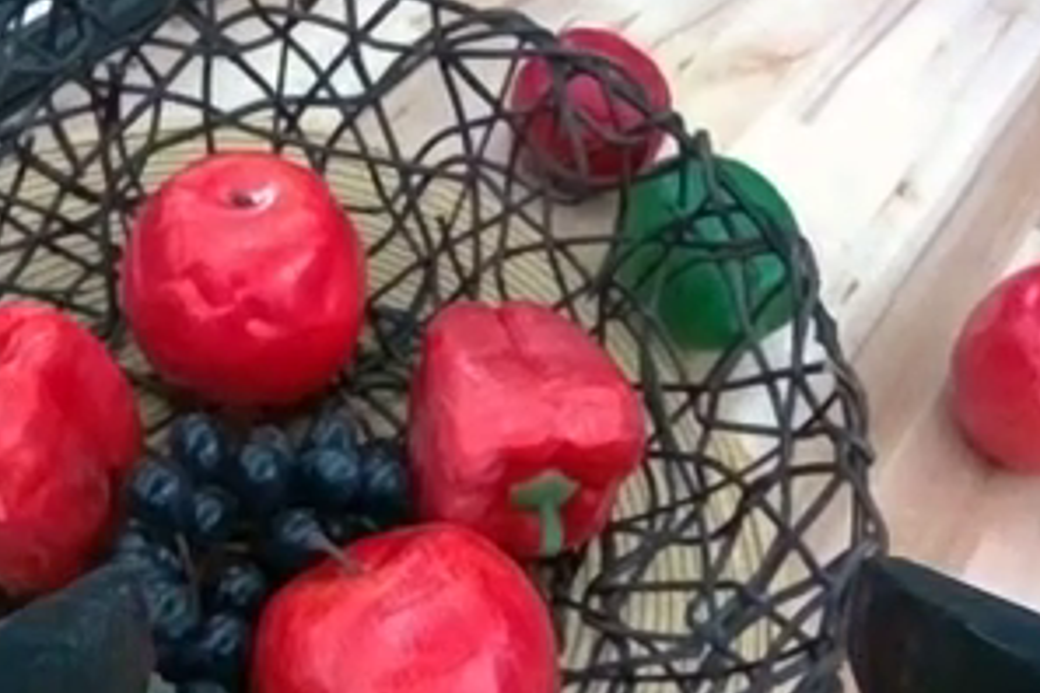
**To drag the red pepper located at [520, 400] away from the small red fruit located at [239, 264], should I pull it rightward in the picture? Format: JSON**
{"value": "yes"}

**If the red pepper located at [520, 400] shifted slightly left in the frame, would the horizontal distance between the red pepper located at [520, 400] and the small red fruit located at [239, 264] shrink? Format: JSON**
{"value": "yes"}

